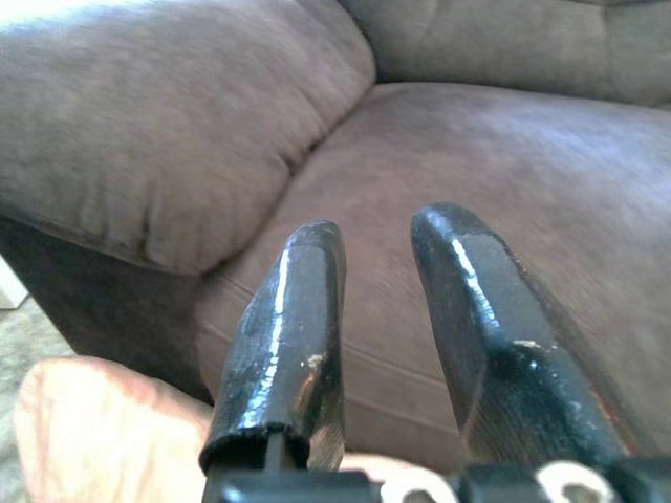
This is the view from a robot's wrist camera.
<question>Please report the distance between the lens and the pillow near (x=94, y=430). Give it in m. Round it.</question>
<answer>That's 0.33 m.</answer>
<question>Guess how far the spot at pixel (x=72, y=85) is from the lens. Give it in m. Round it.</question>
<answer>I'd say 0.25 m.</answer>
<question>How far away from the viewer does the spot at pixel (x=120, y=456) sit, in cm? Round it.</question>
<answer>The depth is 33 cm.</answer>
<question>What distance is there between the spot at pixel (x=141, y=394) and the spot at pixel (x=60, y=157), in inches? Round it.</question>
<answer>approx 8 in</answer>
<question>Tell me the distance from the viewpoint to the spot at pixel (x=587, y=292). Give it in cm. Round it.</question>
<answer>Its depth is about 29 cm.</answer>
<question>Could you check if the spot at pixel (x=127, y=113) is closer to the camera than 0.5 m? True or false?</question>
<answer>True.</answer>
